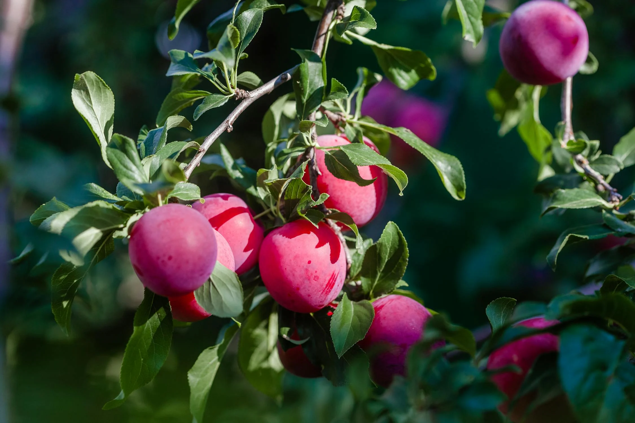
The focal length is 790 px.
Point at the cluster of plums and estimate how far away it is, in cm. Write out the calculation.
Pixel: (278, 259)
Edge pixels: (134, 226), (428, 312)
Span in the image = √((428 − 134)² + (312 − 226)²) = 306 px
Real span ≈ 13.4 cm
Distance from the camera = focal length × real span ÷ span in the image = 790 × 13.4 ÷ 306 = 34.6 cm
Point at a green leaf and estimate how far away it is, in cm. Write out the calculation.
Pixel: (145, 346)
Edge pixels: (118, 406), (163, 297)
Span in the image = √((163 − 118)² + (406 − 297)²) = 118 px
Real span ≈ 4.9 cm
Distance from the camera = focal length × real span ÷ span in the image = 790 × 4.9 ÷ 118 = 32.8 cm
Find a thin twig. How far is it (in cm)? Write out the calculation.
Pixel: (579, 157)
Edge pixels: (562, 87), (613, 205)
Span in the image = √((613 − 562)² + (205 − 87)²) = 129 px
Real span ≈ 6.8 cm
Distance from the camera = focal length × real span ÷ span in the image = 790 × 6.8 ÷ 129 = 41.6 cm
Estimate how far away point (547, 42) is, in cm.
41.6
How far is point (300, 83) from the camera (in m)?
0.35
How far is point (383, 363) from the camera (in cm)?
34.8
